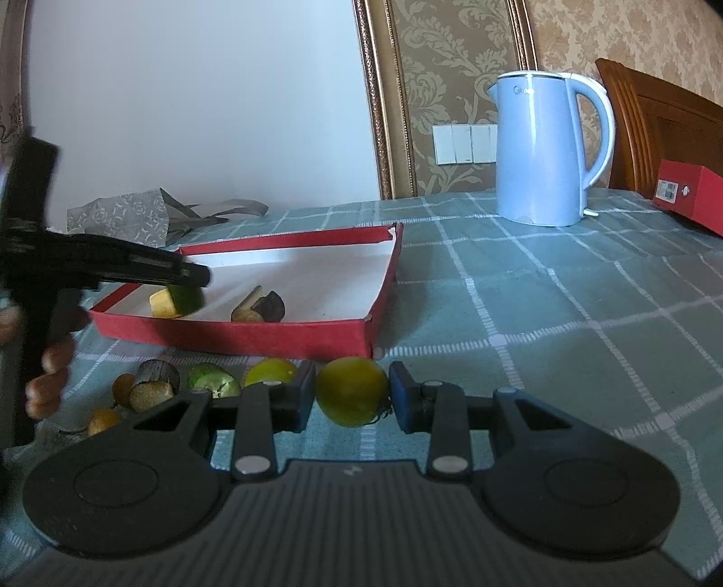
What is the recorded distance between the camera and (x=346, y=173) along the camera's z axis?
810 millimetres

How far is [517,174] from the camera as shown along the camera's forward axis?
437 millimetres

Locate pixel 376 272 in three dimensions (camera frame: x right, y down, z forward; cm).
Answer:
(2.5, -1.4, 34.3)

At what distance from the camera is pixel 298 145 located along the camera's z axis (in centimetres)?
78.6

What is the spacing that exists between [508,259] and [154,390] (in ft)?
1.163

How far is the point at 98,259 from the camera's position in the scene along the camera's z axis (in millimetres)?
150

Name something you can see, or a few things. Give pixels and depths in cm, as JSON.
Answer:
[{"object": "yellow-green round fruit", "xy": [353, 391], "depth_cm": 12.5}, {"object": "blue kettle", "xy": [542, 149], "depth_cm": 39.9}, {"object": "checked cloth", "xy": [542, 316], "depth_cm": 24.1}]

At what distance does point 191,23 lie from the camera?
2.076 ft

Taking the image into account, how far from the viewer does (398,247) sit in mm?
338

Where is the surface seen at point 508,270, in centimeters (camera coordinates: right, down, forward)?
(16.2, -1.7, 32.2)

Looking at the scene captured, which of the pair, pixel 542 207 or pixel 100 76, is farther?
pixel 100 76

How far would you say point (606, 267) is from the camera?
0.962ft

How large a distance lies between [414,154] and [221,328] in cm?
60.9

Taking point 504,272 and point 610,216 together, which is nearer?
point 504,272

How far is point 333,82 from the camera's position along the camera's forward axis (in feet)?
2.346

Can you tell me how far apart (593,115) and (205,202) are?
108.8 cm

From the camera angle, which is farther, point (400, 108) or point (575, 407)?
point (400, 108)

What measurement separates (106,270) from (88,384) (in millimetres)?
160
